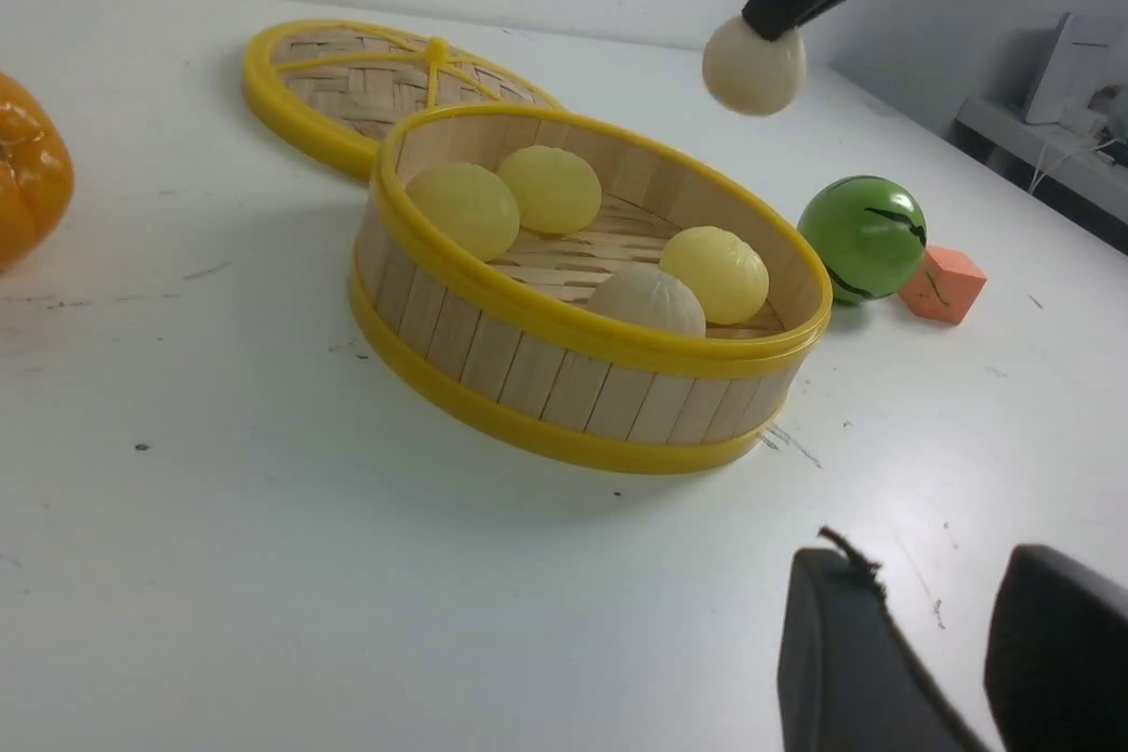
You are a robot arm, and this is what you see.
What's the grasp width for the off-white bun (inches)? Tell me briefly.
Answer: That'd be about 2.0in.
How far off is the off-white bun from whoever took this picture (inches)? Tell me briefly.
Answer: Roughly 19.2in from the viewpoint.
